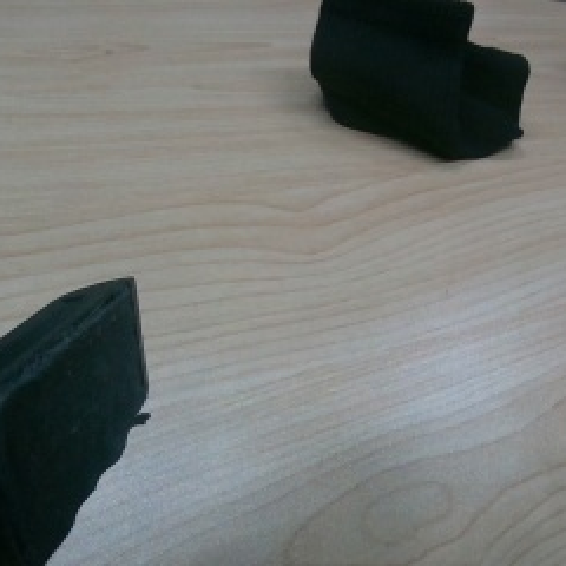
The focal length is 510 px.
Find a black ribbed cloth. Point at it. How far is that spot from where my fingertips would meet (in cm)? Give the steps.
Where the fingertips would meet: pixel (385, 317), depth: about 11.4 cm
Black ribbed cloth: pixel (420, 88), depth: about 23.4 cm
Forward = object depth - fingertip depth = 23.4 - 11.4 = 12.0 cm
Right of the fingertips: about 2.6 cm
Down from the fingertips: about -9.7 cm
Straight-line distance = sqrt(forward^2 + right^2 + down^2) = sqrt(12.0^2 + 2.6^2 + (-9.7)^2) = 15.6 cm
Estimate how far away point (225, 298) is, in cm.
16.9
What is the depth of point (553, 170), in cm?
25.7
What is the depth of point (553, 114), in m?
0.303
